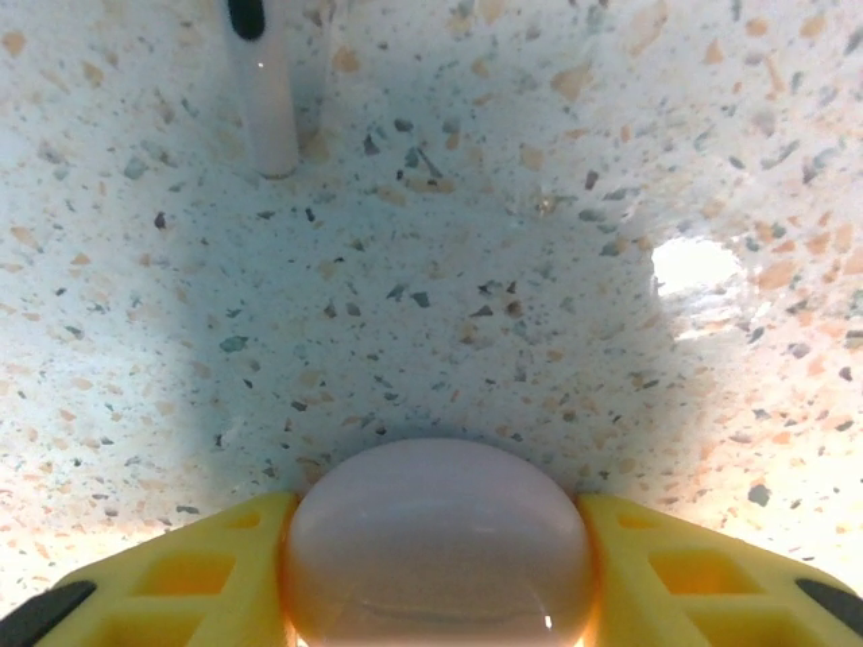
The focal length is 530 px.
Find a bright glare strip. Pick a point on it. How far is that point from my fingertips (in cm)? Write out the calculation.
Where the fingertips would meet: pixel (441, 525), depth ~ 9.3 cm
Bright glare strip: pixel (688, 263), depth ~ 7.0 cm
Forward = object depth - fingertip depth = 7.0 - 9.3 = -2.3 cm
Right of the fingertips ~ 3.3 cm
Down from the fingertips ~ -4.3 cm
Straight-line distance = sqrt(forward**2 + right**2 + down**2) = sqrt((-2.3)**2 + 3.3**2 + (-4.3)**2) = 5.9 cm
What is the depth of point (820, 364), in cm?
7.6
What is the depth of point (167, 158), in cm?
6.7
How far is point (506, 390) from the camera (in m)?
0.081
